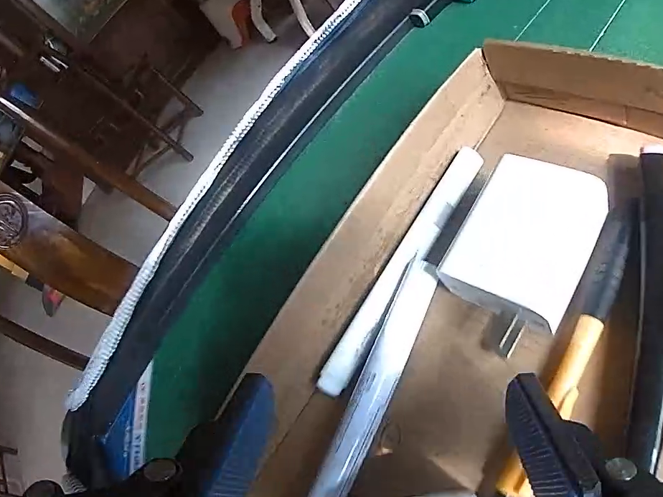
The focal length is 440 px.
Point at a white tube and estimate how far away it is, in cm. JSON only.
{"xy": [466, 163], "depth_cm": 19.0}
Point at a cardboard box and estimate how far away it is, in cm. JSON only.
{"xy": [557, 105], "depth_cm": 18.7}
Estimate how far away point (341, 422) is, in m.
0.176
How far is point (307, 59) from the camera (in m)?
0.299
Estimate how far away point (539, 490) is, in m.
0.083
